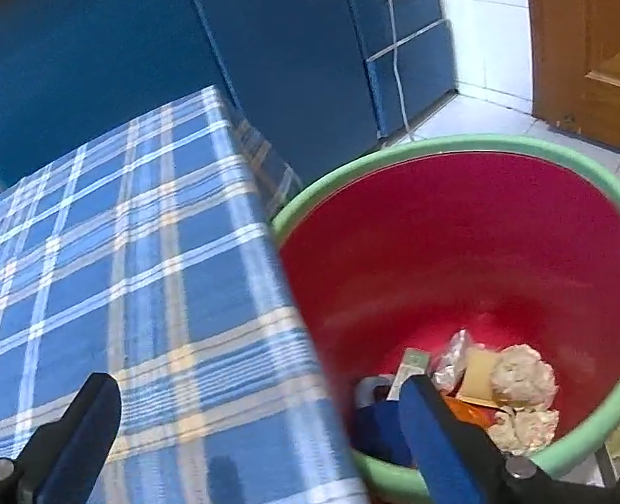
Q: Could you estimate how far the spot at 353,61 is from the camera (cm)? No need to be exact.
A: Maybe 101 centimetres.
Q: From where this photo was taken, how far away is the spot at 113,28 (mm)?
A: The depth is 617 millimetres.
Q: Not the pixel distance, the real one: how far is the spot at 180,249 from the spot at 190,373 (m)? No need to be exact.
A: 0.09 metres or so.
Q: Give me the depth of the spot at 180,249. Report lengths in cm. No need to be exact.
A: Close to 26 centimetres.
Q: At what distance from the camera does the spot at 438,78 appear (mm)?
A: Depth: 1260 millimetres.
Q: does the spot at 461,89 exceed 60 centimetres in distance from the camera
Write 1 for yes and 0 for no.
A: 1
